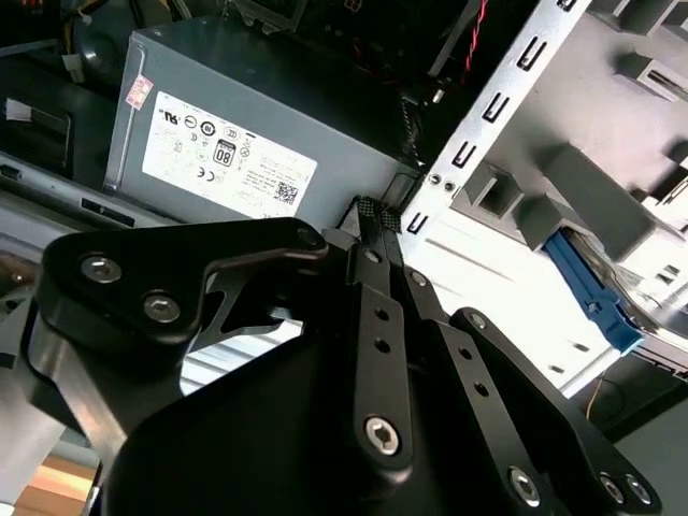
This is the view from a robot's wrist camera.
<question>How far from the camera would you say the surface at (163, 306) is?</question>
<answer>7.2 centimetres</answer>
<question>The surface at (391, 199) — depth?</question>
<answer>20.6 centimetres</answer>
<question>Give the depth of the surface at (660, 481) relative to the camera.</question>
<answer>159.6 centimetres</answer>
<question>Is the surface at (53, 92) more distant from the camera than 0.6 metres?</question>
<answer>no</answer>
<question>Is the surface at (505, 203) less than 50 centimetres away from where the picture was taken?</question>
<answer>yes</answer>
